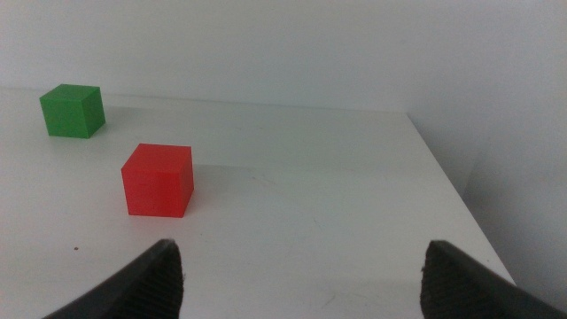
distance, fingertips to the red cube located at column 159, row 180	26.8 cm
